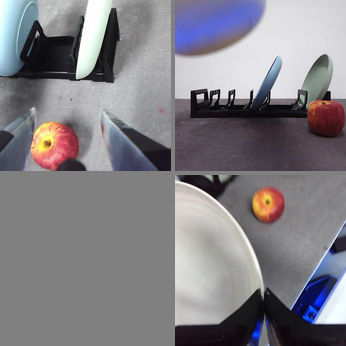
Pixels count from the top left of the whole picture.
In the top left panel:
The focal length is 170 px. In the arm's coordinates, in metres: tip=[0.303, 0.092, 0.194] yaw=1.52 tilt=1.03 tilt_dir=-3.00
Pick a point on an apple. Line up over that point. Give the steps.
Apple: pixel (54, 145)
Where the gripper would land: (102, 163)
Gap right in the image ≈ -0.057 m
Gap up in the image ≈ 0.014 m
Image right, in the arm's axes = (cos(yaw), sin(yaw)) = (cos(1.52), sin(1.52)) = (0.051, 0.999)
Image up, in the arm's axes = (-sin(yaw), cos(yaw)) = (-0.999, 0.051)
Move = gap right × image right + gap up × image up = -0.057 × (0.051, 0.999) + 0.014 × (-0.999, 0.051) = (-0.017, -0.056) m
Target = tip + move = (0.303, 0.092) + (-0.017, -0.056) = (0.286, 0.036) m
Distance to move = √((-0.017)² + (-0.056)²) = 0.059 m
Lined up already (within 0.02 m)? 0.059 ≥ 0.02, so no
